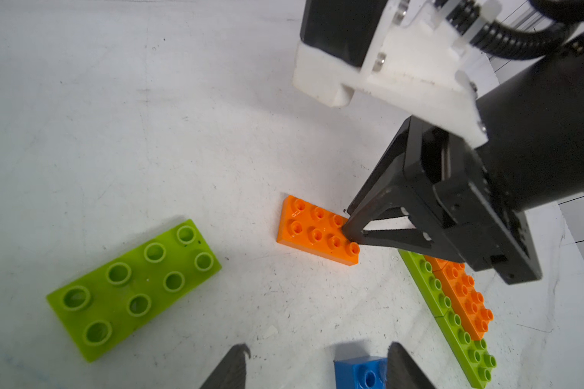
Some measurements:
Question: In the wrist camera image, does the lime-green brick @ (x=105, y=304) need to be moved right or left to be at the blue brick @ (x=359, y=373)?
1: left 2: right
Answer: 2

Question: in this photo, which way does the orange brick @ (x=310, y=226) have to slide to end up at the lime-green brick @ (x=105, y=304): right or left?
1: left 2: right
Answer: 1

Question: In the displayed image, does the lime-green brick @ (x=105, y=304) lie down or up relative to the blue brick @ (x=359, y=373)?
1: down 2: up
Answer: 2

Question: Select farther or closer: relative to the camera, which way must the orange brick @ (x=310, y=226) move to reach the lime-green brick @ (x=105, y=304)?
1: farther 2: closer
Answer: 2

Question: Ignoring horizontal offset, is the blue brick @ (x=359, y=373) down or up from the orange brick @ (x=310, y=226) in the frame?
1: down 2: up
Answer: 1

Question: In terms of width, is the lime-green brick @ (x=105, y=304) larger than 0.7 in?
1: Yes 2: No
Answer: 1

Question: Does the orange brick @ (x=310, y=226) come in wider than 2 in?
1: Yes 2: No
Answer: 2

